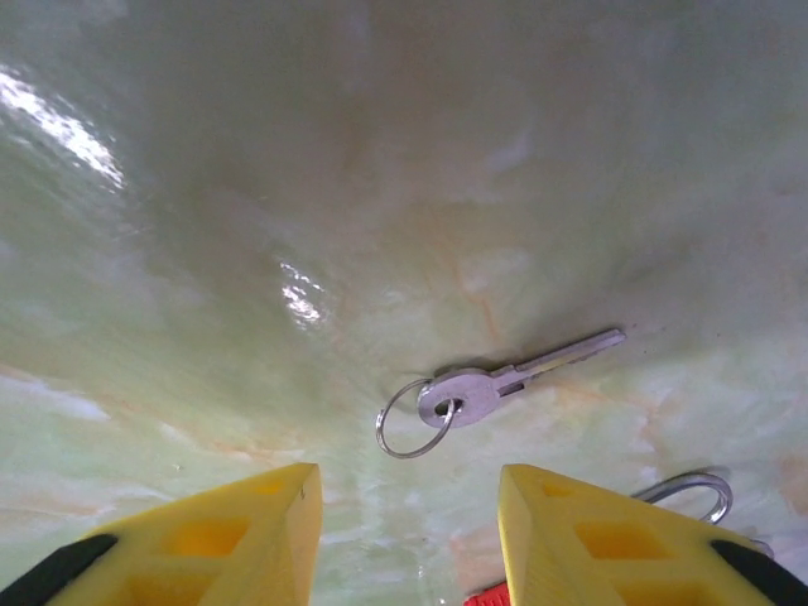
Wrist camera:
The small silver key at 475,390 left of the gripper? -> no
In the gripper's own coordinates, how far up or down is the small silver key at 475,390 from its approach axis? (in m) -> up by 0.007 metres
